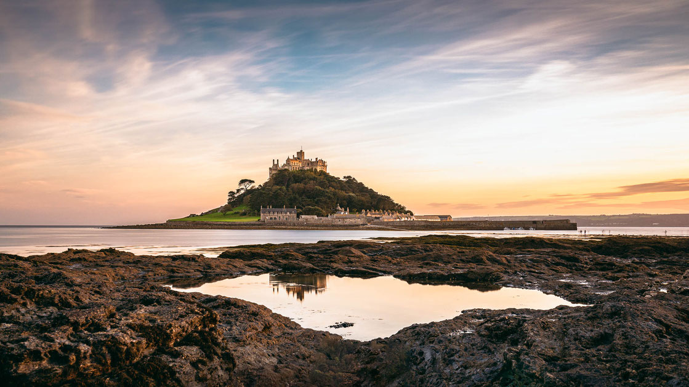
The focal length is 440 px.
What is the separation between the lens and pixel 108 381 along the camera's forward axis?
5211mm

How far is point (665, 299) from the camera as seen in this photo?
9.14m

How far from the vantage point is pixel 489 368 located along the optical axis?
558 cm

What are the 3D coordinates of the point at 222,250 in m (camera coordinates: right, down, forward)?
(-10.64, 4.94, 38.38)

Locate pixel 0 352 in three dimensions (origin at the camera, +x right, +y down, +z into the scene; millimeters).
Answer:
(-4070, 1886, 5199)

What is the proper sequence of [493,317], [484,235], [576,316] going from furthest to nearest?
[484,235]
[493,317]
[576,316]

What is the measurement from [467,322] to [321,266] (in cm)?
1385

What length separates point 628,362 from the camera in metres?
5.12

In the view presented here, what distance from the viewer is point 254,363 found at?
629 centimetres

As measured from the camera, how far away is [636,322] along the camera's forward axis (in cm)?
631

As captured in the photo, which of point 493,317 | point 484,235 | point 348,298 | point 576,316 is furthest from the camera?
point 484,235

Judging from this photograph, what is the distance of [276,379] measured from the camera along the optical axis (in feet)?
19.6

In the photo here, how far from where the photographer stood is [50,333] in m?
5.67

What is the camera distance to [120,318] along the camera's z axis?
20.7ft

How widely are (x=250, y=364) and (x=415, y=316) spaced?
5.79 m

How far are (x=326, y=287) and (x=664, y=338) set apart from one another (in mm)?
11415

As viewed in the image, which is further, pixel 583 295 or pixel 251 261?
pixel 251 261

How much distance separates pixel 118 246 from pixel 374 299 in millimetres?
40263

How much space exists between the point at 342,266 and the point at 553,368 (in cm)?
1627

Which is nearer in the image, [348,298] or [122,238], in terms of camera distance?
[348,298]

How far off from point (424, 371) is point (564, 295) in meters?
9.39

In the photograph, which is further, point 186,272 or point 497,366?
point 186,272

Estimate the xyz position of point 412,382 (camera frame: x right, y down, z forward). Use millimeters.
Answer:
(911, 2521, 5863)
